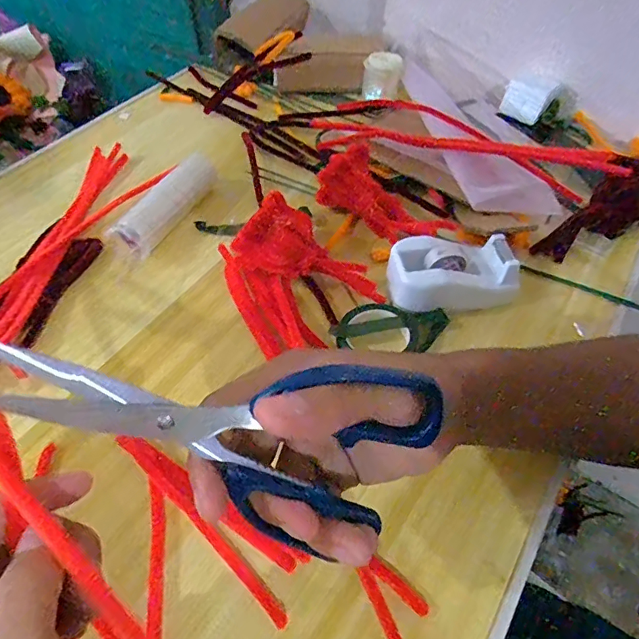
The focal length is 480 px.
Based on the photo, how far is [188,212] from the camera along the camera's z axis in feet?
1.470

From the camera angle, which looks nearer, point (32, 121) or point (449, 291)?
point (449, 291)

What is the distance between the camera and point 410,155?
47.8 centimetres

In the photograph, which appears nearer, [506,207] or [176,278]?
[176,278]

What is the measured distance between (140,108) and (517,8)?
16.56 inches

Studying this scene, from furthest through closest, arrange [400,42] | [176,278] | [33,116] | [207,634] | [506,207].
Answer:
[33,116] → [400,42] → [506,207] → [176,278] → [207,634]

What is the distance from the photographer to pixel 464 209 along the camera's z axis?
0.447 m

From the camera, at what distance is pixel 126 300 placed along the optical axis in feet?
1.315

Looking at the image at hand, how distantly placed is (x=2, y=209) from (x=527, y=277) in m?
0.489

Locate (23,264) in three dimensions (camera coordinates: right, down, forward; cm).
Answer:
(-25.6, -4.8, 41.5)

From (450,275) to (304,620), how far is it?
24.9cm

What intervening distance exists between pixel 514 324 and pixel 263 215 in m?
0.219

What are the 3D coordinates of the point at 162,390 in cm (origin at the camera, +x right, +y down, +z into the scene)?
(-11.4, 5.1, 34.7)

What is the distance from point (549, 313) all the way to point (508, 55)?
33.6 centimetres

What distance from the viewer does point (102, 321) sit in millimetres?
389

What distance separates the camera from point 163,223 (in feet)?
1.415

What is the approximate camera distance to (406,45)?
58.9 centimetres

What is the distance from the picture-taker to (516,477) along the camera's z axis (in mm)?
312

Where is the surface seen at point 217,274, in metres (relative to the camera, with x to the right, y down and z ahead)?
(-0.088, -0.039, 0.413)

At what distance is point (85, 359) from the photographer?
368 millimetres

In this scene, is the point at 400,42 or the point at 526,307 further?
the point at 400,42

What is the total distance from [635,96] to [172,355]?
52.6 cm

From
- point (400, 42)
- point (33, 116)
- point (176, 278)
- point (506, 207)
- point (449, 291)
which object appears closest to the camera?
point (449, 291)
